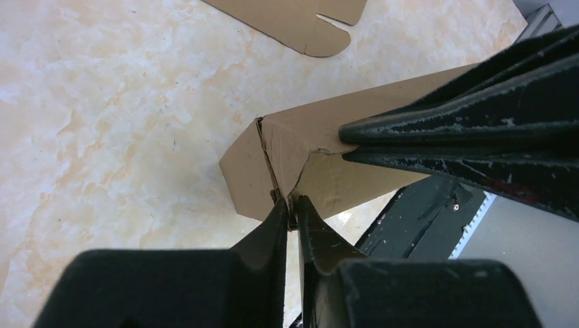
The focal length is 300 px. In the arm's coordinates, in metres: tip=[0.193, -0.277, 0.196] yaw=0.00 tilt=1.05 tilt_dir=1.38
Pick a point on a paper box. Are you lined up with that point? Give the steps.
Paper box: pixel (282, 162)
Spot straight below the gripper: (239, 205)
Error right in the picture ≈ -0.010 m, after correcting for the viewing angle (in raw pixels, the point is right of the landing spot)
Error up in the picture ≈ 0.018 m
Picture right, in the arm's axes = (cos(yaw), sin(yaw)) = (cos(0.00), sin(0.00)) = (1.000, 0.000)
Picture up, in the arm's axes = (-sin(yaw), cos(yaw)) = (0.000, 1.000)
Move = error right × picture right + error up × picture up = -0.010 × (1.000, 0.000) + 0.018 × (0.000, 1.000) = (-0.010, 0.018) m
Target = tip + move = (0.193, -0.277) + (-0.010, 0.018) = (0.183, -0.259) m
Length of the move = √((-0.010)² + 0.018²) = 0.021 m
Lined up (within 0.02 m)? 0.021 ≥ 0.02, so no
